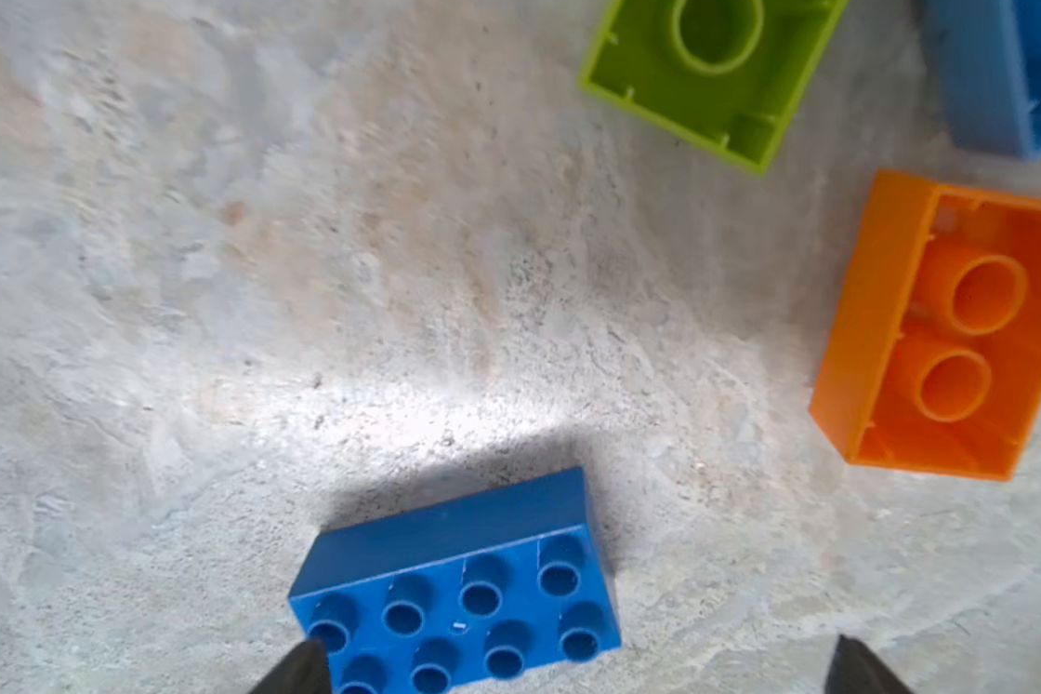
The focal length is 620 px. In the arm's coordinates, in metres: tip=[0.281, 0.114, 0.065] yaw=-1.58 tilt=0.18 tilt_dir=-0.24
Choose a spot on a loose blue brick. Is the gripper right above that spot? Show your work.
Loose blue brick: pixel (467, 604)
Spot straight below the gripper: (568, 538)
Offset right in the image ≈ -0.020 m
Offset up in the image ≈ -0.012 m
Image right, in the arm's axes = (cos(yaw), sin(yaw)) = (cos(-1.58), sin(-1.58)) = (-0.009, -1.000)
Image up, in the arm's axes = (-sin(yaw), cos(yaw)) = (1.000, -0.009)
Move = offset right × image right + offset up × image up = -0.020 × (-0.009, -1.000) + (-0.012) × (1.000, -0.009) = (-0.012, 0.020) m
Goal = tip + move = (0.281, 0.114) + (-0.012, 0.020) = (0.269, 0.134) m
Distance to move = √((-0.012)² + 0.020²) = 0.023 m
Lined up (within 0.02 m)? 0.023 ≥ 0.02, so no
